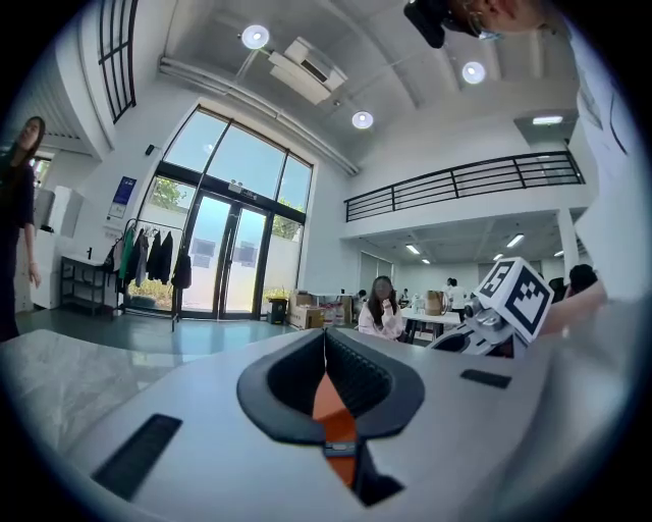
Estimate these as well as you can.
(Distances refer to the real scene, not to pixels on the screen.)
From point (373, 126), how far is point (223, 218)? 4.96 meters
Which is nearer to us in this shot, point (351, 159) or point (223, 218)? point (223, 218)
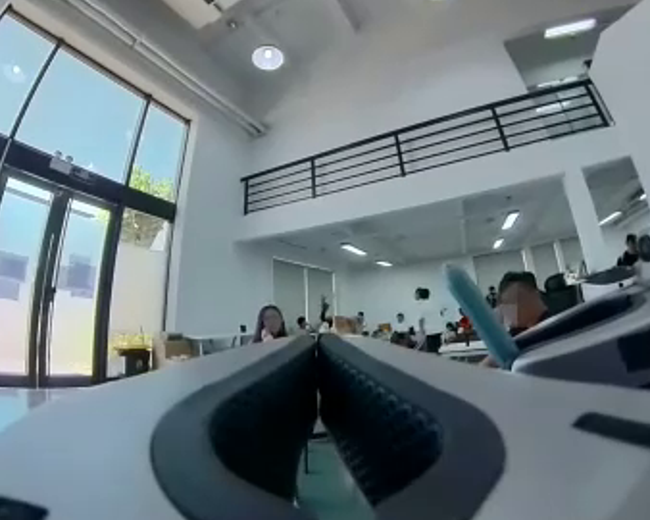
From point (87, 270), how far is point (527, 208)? 7.00 meters
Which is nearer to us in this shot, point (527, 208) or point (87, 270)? point (87, 270)
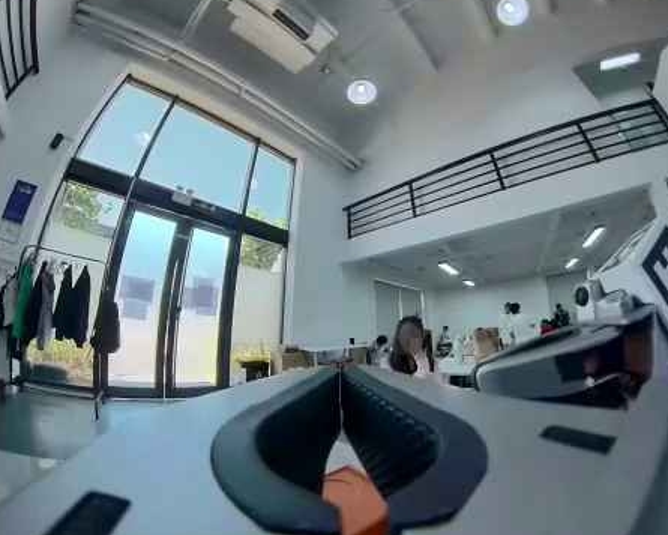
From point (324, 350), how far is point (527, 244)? 4.31 meters
